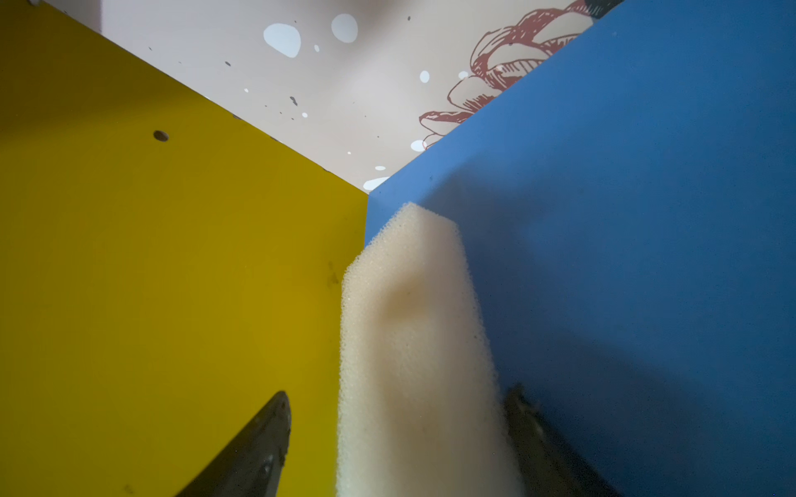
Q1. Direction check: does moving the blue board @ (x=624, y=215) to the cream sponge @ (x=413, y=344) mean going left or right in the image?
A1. left

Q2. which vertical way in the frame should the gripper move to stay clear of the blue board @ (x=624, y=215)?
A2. down

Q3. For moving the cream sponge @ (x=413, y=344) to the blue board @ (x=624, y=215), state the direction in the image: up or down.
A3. up

